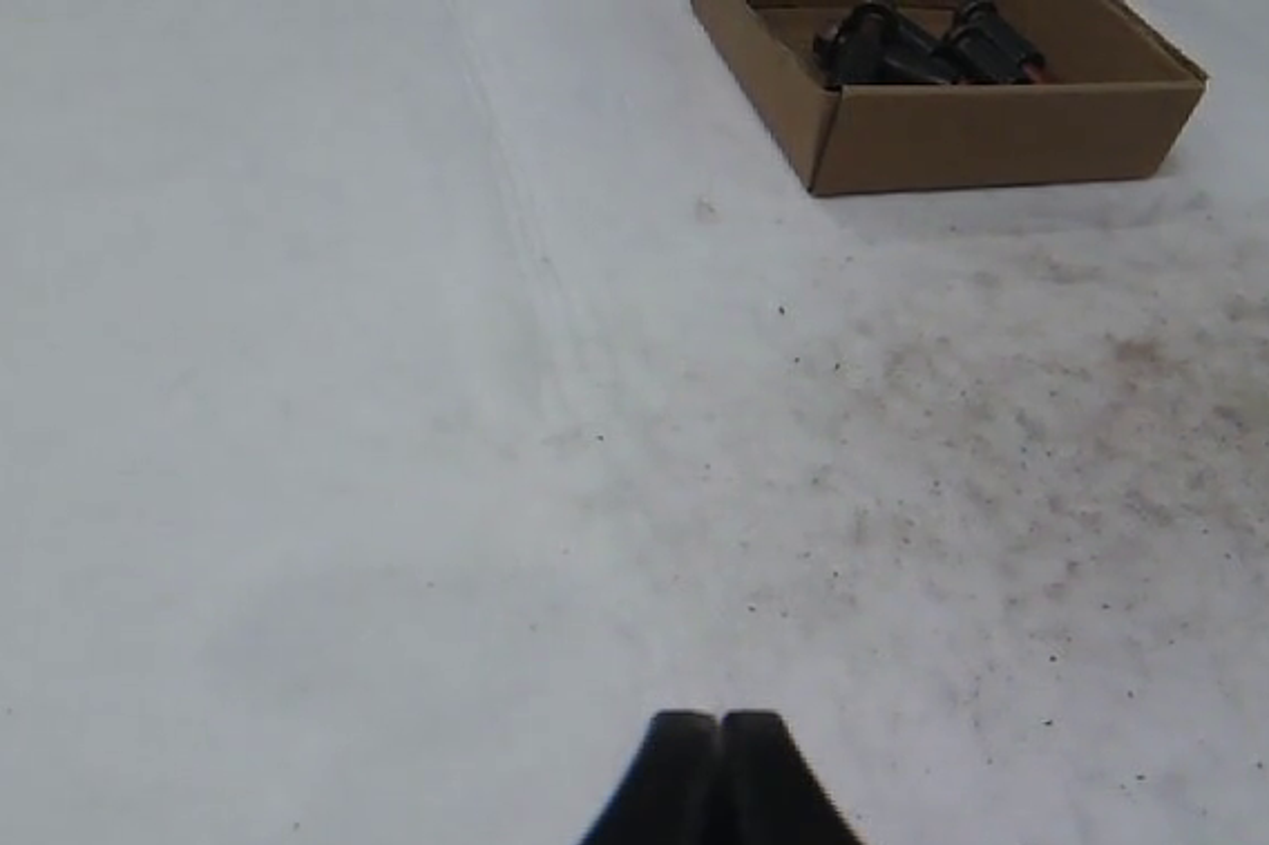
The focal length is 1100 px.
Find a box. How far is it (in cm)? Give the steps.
Pixel: (1122, 99)
Endpoints: (749, 97), (1200, 97)
Size in pixels = 1200 - 749 = 451 px
Physical size ~ 16.8 cm
Distance from the camera = focal length * physical size / size in pixels = 1100 * 16.8 / 451 = 41.0 cm
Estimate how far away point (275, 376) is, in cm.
29.1
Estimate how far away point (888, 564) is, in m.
0.280
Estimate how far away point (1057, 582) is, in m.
0.285
